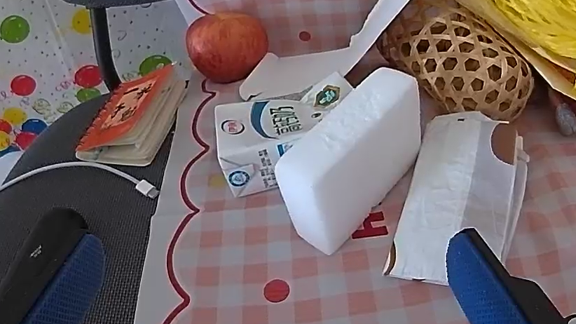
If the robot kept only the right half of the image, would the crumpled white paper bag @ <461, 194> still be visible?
yes
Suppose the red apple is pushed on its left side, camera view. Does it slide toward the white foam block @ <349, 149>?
yes
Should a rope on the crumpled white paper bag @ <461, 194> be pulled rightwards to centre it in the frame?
no
